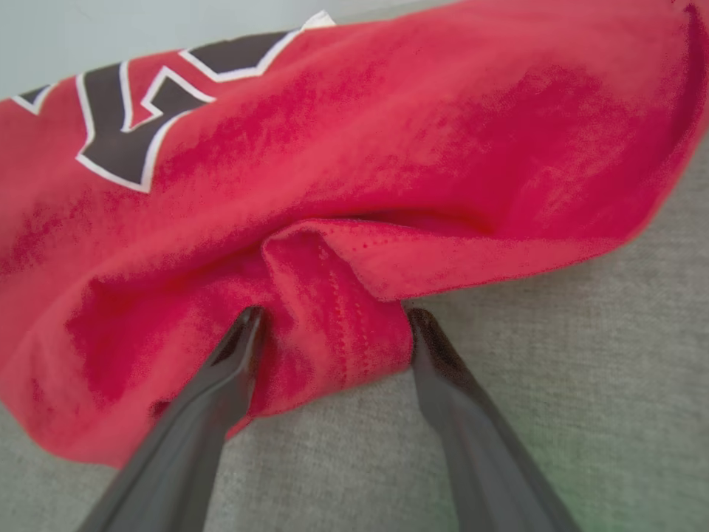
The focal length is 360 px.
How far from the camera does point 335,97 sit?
104 mm

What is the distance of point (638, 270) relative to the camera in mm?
92

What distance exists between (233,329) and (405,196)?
0.055m

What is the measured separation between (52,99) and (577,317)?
0.173 metres

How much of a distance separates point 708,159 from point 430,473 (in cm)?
11.6

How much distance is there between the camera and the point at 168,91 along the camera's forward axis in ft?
0.377

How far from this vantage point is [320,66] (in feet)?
0.340

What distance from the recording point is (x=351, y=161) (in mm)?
91

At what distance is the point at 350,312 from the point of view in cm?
9.0

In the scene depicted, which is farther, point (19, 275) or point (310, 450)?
point (19, 275)

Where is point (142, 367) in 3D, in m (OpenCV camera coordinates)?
(-0.063, 0.030, 0.104)

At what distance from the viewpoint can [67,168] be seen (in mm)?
113

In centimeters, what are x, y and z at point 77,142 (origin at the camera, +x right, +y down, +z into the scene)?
(-9.3, -4.2, 11.5)

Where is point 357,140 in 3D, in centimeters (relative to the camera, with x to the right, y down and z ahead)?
(0.1, -3.2, 9.2)

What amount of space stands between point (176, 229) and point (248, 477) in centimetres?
7.1

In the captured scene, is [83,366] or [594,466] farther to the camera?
[83,366]

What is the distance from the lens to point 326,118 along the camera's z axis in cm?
10.5

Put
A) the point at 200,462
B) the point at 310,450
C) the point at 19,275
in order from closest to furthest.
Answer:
the point at 200,462
the point at 310,450
the point at 19,275

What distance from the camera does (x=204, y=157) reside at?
0.347ft

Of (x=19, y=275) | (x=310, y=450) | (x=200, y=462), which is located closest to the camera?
(x=200, y=462)

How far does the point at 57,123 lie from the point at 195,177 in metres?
0.057

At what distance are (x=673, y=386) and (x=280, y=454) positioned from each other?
0.093m
